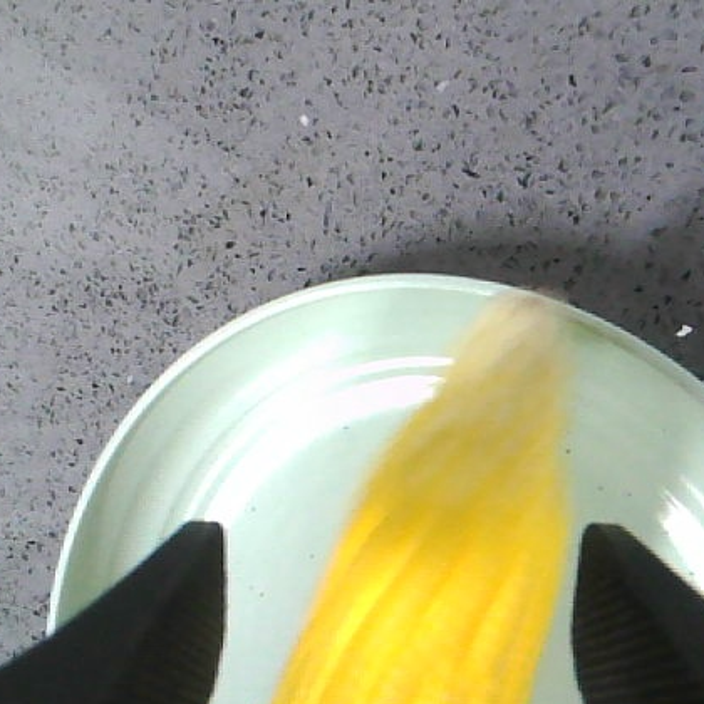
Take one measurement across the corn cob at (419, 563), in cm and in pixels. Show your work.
True size ≈ 4.1 cm
Endpoints: (345, 533), (550, 617)
Size in pixels = √((550 - 345)² + (617 - 533)²) = 222 px
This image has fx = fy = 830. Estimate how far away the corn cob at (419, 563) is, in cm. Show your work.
Distance from the camera = focal length × true size / size in pixels = 830 × 4.1 / 222 = 15.3 cm
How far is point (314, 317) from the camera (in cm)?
19.6
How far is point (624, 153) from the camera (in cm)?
19.3
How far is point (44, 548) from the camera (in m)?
0.262
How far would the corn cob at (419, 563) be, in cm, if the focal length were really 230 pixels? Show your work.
Distance from the camera = focal length × true size / size in pixels = 230 × 4.1 / 222 = 4.2 cm
